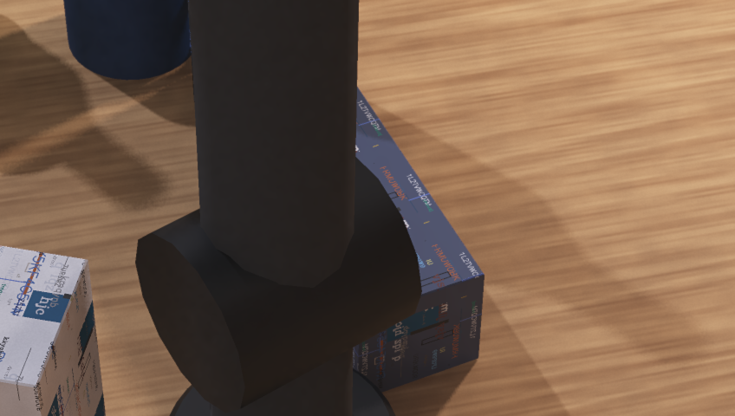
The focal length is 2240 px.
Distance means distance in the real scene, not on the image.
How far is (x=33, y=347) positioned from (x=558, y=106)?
50.8 cm

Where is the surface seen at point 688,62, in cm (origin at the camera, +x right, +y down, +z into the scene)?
(19.8, -9.0, 138.4)

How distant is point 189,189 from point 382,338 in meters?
0.19

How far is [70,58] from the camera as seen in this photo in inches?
54.31

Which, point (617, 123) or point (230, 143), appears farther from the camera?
point (617, 123)

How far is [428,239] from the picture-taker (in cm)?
118.3

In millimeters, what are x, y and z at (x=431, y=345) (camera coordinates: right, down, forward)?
(34, 73, 1188)

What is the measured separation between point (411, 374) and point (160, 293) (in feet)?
0.67

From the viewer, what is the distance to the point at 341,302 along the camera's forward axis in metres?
1.01

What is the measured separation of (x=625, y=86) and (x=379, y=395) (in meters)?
0.31

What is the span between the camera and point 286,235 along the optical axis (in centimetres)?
97.6

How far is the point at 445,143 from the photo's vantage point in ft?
4.37

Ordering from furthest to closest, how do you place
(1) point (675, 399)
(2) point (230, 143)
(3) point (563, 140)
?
(3) point (563, 140) > (1) point (675, 399) > (2) point (230, 143)

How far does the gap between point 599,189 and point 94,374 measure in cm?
40.3

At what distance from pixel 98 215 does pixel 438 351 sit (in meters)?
0.23

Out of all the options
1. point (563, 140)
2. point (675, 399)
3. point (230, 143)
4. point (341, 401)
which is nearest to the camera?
point (230, 143)

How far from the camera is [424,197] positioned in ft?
3.95

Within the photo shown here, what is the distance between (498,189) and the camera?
4.283 ft

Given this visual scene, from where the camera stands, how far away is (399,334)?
1169 millimetres

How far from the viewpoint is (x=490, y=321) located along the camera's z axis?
4.050 feet

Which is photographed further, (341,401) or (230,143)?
(341,401)

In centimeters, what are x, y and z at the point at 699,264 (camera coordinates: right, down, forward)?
(18.8, 3.2, 126.6)
